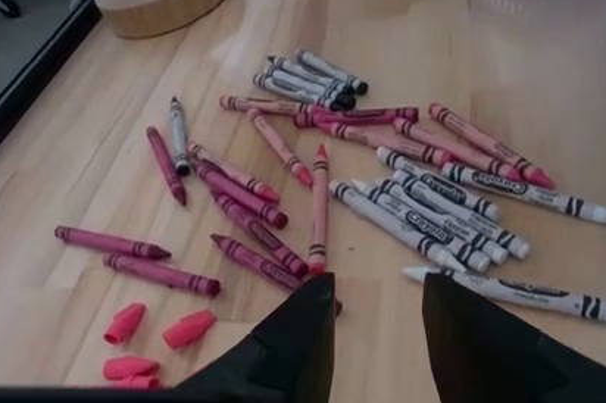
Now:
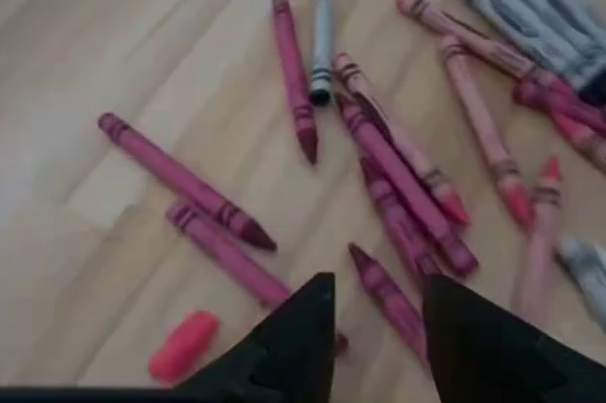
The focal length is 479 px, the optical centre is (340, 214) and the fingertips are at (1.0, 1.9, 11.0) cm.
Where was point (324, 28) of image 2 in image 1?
[178, 134]
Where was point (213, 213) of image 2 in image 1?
[130, 252]
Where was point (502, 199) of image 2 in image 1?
[296, 178]
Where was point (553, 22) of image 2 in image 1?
[309, 78]
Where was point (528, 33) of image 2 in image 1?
[296, 89]
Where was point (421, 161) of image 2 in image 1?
[244, 177]
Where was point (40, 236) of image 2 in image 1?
[32, 307]
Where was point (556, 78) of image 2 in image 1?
[315, 105]
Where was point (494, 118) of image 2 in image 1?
[284, 139]
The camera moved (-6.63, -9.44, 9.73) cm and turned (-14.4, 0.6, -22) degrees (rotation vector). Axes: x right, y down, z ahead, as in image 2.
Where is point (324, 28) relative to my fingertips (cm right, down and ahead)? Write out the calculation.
Match in image 1: (178, 134)
Lens distortion: small
Corrected for the turn = (178, 134) rotated by (14.4, -0.6, 22) degrees = (227, -60)
Shift in x = 227 - 324 = -97 px
Pixels from centre = 227 - 340 = -113 px
Depth = (focal length * move right - pixels from centre * move ahead) / shift = (479 * (-6.63) - (-113) * 9.73) / (-97) = (-3175.77 - (-1099.49)) / (-97) = -2076.28 / (-97) = 21.4 cm
Right of the camera = (x - centre x) * depth / focal length = (324 - 340) * 21.4 / 479 = -0.7 cm
Down from the camera = (y - centre y) * depth / focal length = (28 - 214) * 21.4 / 479 = -8.3 cm
Offset = (right, down, depth) - fingertips = (-0.7, -8.3, 21.4) - (1.0, 1.9, 11.0) = (-1.7, -10.2, 10.4) cm
Between the fingers? no
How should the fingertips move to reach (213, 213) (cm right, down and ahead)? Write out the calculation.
Match in image 1: (130, 252)
Lens distortion: small
Corrected for the turn = (130, 252) rotated by (14.4, -0.6, 22) degrees = (142, 47)
Shift in y = 47 - 213 = -166 px
Pixels from centre = 47 - 214 = -167 px
Depth = (focal length * move down - pixels from centre * move ahead) / shift = (479 * (-9.44) - (-167) * 9.73) / (-166) = (-4521.76 - (-1624.91)) / (-166) = -2896.85 / (-166) = 17.5 cm
Right of the camera = (x - centre x) * depth / focal length = (213 - 340) * 17.5 / 479 = -4.6 cm
Down from the camera = (y - centre y) * depth / focal length = (213 - 214) * 17.5 / 479 = 0.0 cm
Offset = (right, down, depth) - fingertips = (-4.6, 0.0, 17.5) - (1.0, 1.9, 11.0) = (-5.6, -1.9, 6.5) cm
Between the fingers? no
